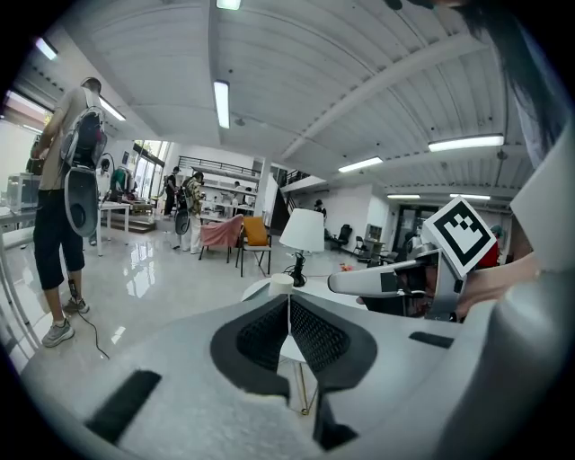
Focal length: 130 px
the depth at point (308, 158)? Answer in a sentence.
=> Point (308, 158) sits 3.79 metres from the camera.
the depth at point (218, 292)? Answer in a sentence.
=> Point (218, 292) sits 1.37 metres from the camera.
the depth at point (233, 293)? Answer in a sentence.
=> Point (233, 293) sits 1.42 metres from the camera.
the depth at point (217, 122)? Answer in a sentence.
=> Point (217, 122) sits 2.30 metres from the camera.
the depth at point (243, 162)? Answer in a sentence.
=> Point (243, 162) sits 4.62 metres from the camera.
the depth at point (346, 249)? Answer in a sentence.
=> Point (346, 249) sits 4.99 metres from the camera.
